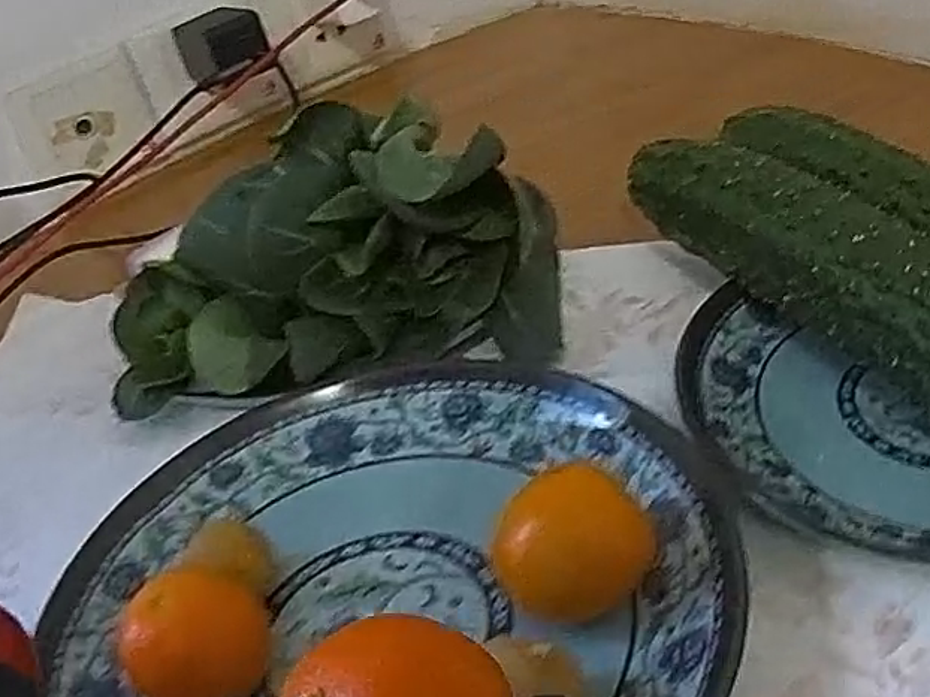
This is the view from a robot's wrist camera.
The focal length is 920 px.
Input: Which horizontal direction in the frame leads the small plate near x=833, y=450 to the blue patterned plate near x=377, y=485?
Output: left
Input: Given the round orange fruit near x=576, y=539, is the blue patterned plate near x=377, y=485 left or right of it in the image?
Output: left
Input: In this gripper camera view, is the round orange fruit near x=576, y=539 narrow enough to fit between fingers that open to 0.8 inches? Reply YES or NO.
Output: NO
